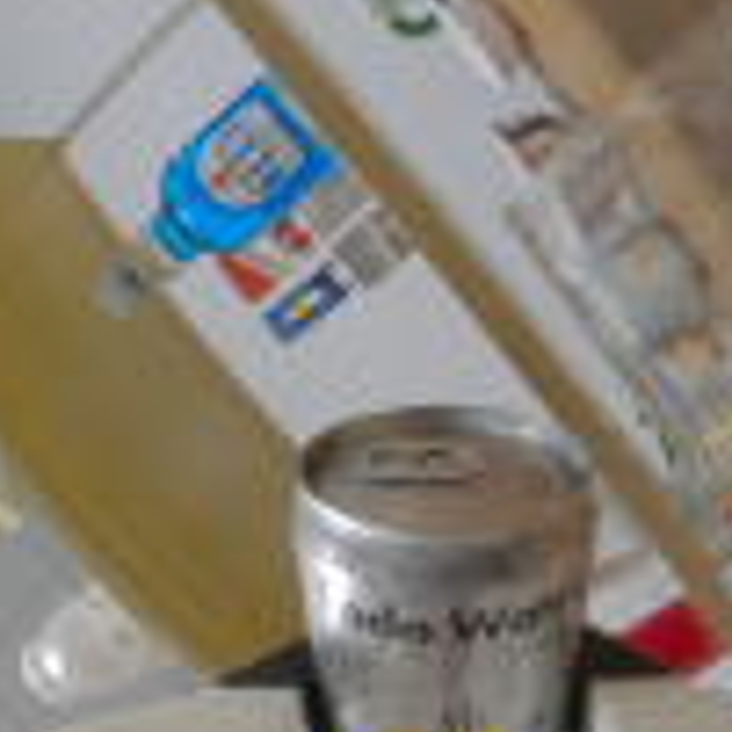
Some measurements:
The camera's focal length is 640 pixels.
<question>Not the pixel distance, the real one: how far is the surface at <54, 670> from the surface at <83, 452>? (Unit: cm) Reply in plain English.</question>
<answer>~13.0cm</answer>
<question>distance from camera to the surface at <83, 452>? (Unit: cm) Reply in plain English.</question>
<answer>Around 24.1cm.</answer>
<question>Taking the surface at <699, 213> as the closer one, how much farther is the surface at <54, 670>? (Unit: cm) Reply in plain English.</question>
<answer>The surface at <54, 670> is farther by 19.7cm.</answer>
